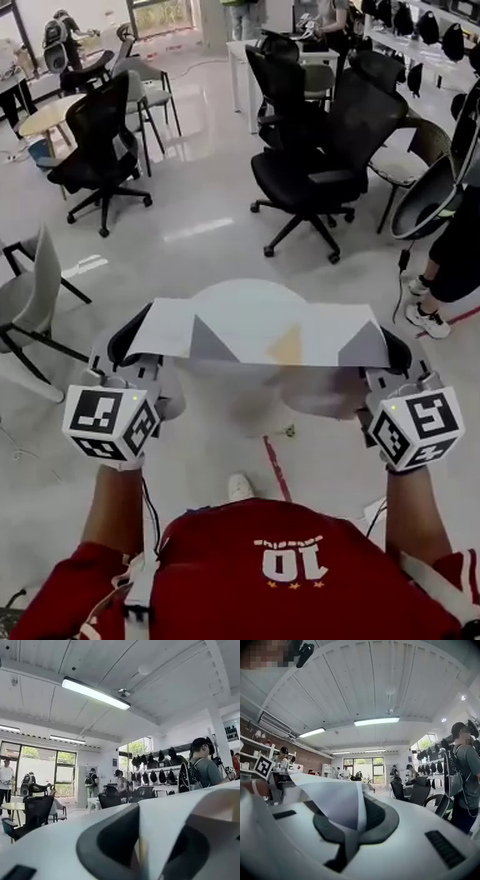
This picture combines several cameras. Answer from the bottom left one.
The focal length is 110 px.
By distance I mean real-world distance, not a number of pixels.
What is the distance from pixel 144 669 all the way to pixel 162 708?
4.678 ft

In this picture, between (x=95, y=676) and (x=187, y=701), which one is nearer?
(x=95, y=676)

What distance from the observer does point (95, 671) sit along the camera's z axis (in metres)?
1.459

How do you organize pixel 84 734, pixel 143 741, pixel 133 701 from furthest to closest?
pixel 143 741
pixel 84 734
pixel 133 701

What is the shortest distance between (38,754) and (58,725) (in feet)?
5.680

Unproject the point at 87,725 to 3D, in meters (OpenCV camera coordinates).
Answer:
(-1.000, -1.011, 3.182)

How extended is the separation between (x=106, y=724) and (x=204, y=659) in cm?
285.6

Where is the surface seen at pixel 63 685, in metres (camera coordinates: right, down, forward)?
(-0.838, -1.035, 1.316)

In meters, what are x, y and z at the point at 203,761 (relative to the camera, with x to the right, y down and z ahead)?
(0.833, 0.029, 0.923)

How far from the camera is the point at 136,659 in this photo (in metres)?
1.214

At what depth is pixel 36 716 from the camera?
8.654 ft

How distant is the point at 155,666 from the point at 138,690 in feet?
1.951

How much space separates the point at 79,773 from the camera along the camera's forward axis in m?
4.420

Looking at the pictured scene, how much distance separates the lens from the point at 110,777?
5.211 meters

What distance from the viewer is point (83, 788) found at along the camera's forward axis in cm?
444.5

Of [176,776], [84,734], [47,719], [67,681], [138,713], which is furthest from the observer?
[84,734]

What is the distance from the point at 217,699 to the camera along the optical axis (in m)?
1.588

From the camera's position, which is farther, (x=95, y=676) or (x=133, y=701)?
(x=133, y=701)

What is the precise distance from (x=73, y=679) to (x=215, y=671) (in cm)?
229.8

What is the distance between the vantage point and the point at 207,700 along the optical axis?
69.44 inches

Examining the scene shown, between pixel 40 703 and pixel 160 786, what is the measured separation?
328.8 cm

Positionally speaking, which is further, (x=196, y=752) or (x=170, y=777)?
(x=170, y=777)

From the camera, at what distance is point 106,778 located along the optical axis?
5.064 m
